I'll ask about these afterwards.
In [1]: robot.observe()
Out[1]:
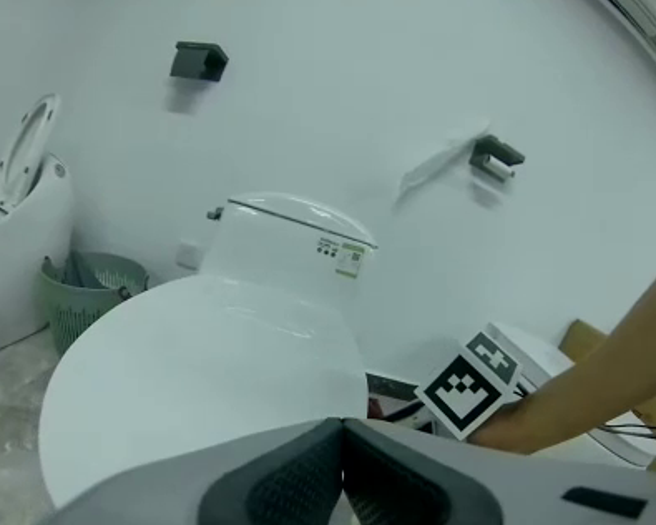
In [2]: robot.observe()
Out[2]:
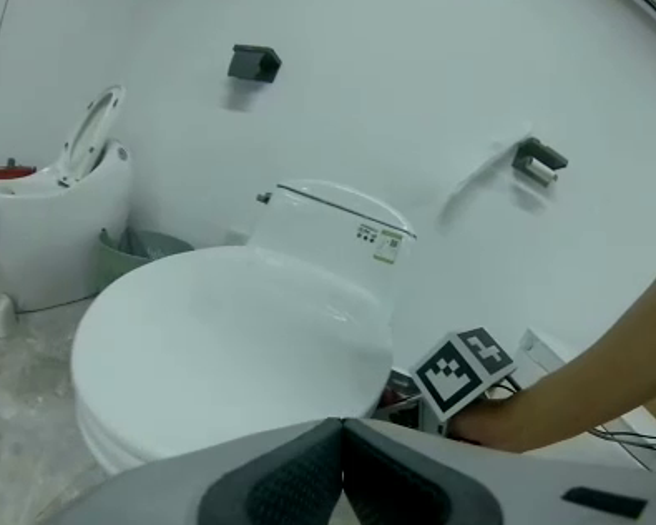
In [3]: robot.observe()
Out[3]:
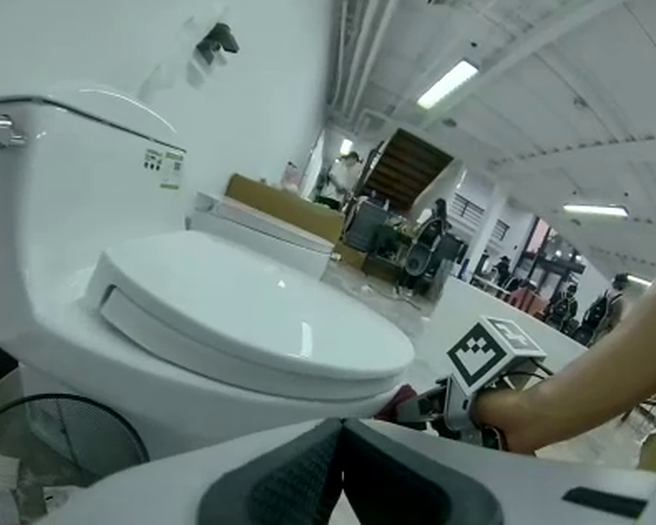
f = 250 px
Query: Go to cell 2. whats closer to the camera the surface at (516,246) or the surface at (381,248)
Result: The surface at (381,248).
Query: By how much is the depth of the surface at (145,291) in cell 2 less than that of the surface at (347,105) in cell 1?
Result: 23.0 in.
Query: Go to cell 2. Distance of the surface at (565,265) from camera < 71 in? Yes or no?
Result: Yes.
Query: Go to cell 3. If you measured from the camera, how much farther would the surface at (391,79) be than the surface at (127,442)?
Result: 113.2 in.
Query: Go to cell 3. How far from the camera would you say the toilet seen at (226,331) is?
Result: 8.2 in.
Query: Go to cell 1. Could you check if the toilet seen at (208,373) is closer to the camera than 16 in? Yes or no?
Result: Yes.
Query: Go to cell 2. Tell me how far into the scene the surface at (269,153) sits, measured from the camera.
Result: 37.6 in.
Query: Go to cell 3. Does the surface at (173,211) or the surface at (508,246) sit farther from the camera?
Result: The surface at (508,246).
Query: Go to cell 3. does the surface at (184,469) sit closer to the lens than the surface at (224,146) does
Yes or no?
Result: Yes.
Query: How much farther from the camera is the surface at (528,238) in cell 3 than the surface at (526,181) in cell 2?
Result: 134.5 in.
